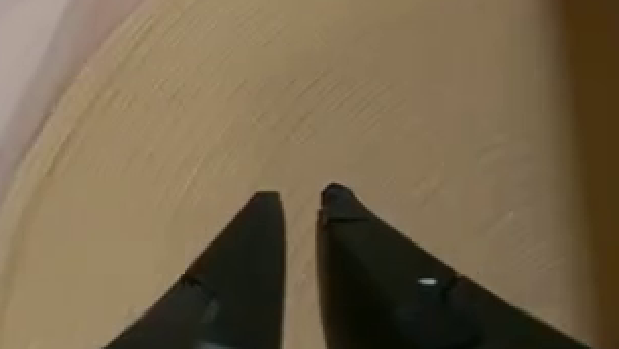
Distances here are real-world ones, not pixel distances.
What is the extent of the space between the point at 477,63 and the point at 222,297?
0.157 metres

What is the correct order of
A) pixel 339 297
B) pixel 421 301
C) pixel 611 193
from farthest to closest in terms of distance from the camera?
pixel 611 193 → pixel 339 297 → pixel 421 301

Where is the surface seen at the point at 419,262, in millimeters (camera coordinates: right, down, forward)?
(13, 10, 82)

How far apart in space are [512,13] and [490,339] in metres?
0.169

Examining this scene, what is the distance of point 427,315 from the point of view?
0.229 ft

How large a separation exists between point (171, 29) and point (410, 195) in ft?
0.294

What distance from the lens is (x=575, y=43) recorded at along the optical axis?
0.208 m

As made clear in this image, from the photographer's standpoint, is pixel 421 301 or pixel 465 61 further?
pixel 465 61

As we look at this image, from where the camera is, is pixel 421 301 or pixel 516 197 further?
pixel 516 197

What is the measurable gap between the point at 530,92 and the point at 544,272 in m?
0.054

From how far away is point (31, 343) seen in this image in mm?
180

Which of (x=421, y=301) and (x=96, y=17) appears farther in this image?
(x=96, y=17)

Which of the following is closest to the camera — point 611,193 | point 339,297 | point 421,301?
point 421,301

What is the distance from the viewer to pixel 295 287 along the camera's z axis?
188 mm

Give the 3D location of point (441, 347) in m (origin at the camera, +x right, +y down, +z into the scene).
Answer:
(0.012, 0.016, 0.065)

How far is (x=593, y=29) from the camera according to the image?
19.7 cm

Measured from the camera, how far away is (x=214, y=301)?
0.229 ft

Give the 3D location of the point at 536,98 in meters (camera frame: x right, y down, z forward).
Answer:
(0.068, -0.023, 0.206)

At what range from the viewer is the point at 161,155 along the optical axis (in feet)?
0.639

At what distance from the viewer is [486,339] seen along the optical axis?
65mm

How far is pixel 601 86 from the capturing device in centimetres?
19.4

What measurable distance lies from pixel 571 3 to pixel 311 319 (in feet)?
0.418

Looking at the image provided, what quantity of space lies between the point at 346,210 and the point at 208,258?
27mm
